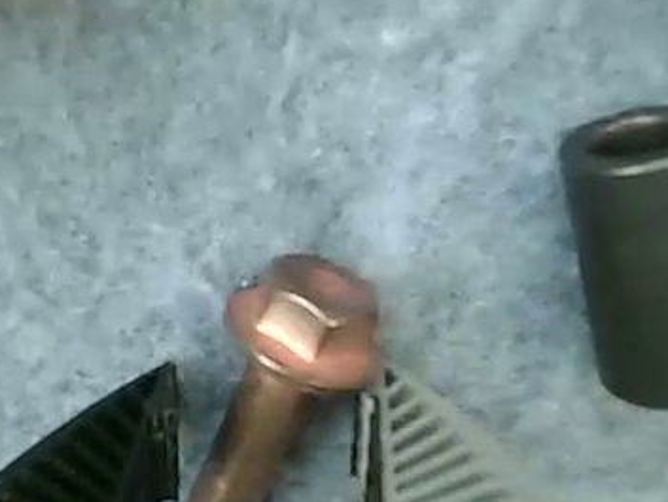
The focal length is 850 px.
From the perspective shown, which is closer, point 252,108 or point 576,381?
point 252,108

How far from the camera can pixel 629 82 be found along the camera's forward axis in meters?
0.103

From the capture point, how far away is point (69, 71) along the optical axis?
0.308 feet

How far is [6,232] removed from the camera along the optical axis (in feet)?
0.331

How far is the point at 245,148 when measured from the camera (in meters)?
0.100

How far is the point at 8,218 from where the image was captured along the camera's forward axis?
10.0 cm

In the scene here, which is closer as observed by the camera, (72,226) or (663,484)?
(72,226)

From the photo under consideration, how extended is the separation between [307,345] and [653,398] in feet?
0.142

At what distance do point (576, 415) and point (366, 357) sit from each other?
0.122 feet

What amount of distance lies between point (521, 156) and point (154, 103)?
4.4cm

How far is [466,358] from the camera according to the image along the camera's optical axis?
0.117 meters

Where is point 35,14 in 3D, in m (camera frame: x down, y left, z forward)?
(-0.026, 0.033, 0.091)

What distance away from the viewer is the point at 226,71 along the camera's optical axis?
9.6 cm

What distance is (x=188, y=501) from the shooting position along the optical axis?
0.390 ft

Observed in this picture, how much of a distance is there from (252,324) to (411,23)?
0.126 ft

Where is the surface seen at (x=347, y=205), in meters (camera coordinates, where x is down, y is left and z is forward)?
(-0.006, -0.002, 0.105)

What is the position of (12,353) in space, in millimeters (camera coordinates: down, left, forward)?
(13, 42, 108)

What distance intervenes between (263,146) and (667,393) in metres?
0.056

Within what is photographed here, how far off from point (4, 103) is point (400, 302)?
0.179ft

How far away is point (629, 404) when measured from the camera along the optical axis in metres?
0.123

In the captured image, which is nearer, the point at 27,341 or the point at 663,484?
the point at 27,341
